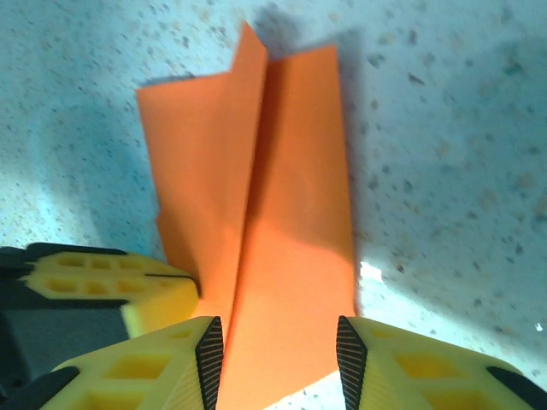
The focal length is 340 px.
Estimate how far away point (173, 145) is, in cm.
13.9
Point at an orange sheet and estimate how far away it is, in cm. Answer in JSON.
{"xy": [287, 289], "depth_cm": 12.7}
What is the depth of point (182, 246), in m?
0.153
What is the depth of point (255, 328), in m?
0.142
